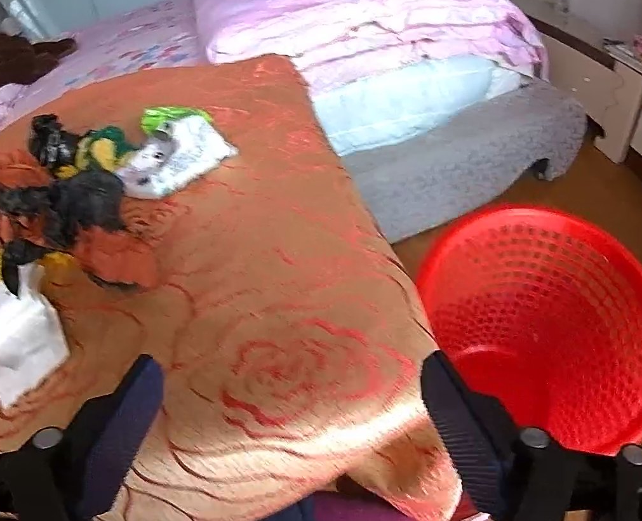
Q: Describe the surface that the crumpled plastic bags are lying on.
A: They are lying on a shiny orange-gold cloth with a red swirling floral pattern.
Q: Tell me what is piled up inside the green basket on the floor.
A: The basket on the floor is red, not green, and it looks empty.
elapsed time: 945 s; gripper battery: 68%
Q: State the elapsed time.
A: 945 s
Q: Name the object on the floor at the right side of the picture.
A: It is a round red plastic basket with holes in its sides.
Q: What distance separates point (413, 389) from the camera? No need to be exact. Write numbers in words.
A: one hundred fifty-eight millimetres
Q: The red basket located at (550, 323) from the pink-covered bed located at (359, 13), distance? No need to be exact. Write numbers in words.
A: six hundred ninety millimetres
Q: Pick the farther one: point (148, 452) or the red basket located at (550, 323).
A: the red basket located at (550, 323)
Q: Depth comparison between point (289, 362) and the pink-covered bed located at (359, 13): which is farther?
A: the pink-covered bed located at (359, 13)
